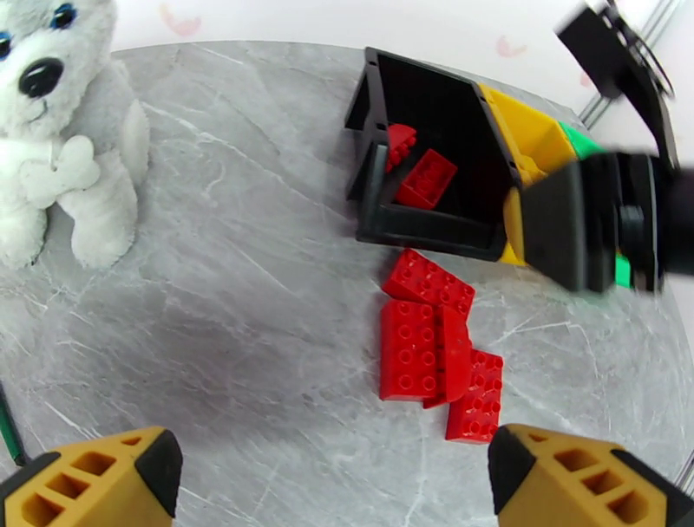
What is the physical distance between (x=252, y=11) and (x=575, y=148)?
0.41m

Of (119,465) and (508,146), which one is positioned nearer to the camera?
(119,465)

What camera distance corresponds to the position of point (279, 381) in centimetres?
21.4

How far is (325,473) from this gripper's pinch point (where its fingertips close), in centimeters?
12.6

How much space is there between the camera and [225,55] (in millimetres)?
356

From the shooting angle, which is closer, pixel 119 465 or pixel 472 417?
pixel 119 465

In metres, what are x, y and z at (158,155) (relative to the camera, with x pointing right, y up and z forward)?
(-0.149, 0.097, 0.268)

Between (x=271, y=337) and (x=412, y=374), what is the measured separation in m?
0.09

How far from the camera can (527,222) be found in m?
0.15

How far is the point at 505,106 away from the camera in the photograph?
0.32 metres

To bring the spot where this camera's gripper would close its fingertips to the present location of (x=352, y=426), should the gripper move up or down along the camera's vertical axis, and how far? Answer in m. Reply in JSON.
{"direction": "down", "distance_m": 0.047}

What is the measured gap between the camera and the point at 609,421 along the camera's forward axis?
0.847ft

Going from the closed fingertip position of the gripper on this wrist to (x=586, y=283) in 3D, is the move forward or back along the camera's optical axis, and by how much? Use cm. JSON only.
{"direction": "forward", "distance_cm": 4.1}

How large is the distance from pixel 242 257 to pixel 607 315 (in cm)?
38.6

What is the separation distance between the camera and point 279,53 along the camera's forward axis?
0.38 meters

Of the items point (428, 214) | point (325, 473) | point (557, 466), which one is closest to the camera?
point (557, 466)

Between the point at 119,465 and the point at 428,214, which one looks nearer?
the point at 119,465

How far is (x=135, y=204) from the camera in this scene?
21.8 centimetres

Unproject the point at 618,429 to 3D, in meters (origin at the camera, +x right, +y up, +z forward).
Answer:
(0.294, -0.164, 0.256)

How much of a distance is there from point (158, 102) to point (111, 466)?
338 millimetres

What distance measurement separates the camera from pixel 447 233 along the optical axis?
25.3 centimetres

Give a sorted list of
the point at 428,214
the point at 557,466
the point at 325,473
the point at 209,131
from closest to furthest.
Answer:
1. the point at 557,466
2. the point at 325,473
3. the point at 428,214
4. the point at 209,131

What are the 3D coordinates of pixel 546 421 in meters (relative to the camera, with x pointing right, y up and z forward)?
(0.175, -0.125, 0.243)

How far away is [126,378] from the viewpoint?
188mm

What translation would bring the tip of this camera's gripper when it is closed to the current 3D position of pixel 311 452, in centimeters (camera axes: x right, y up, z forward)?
(-1.7, -5.9, 10.8)

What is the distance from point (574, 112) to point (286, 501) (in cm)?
83.5

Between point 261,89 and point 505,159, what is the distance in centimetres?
24.6
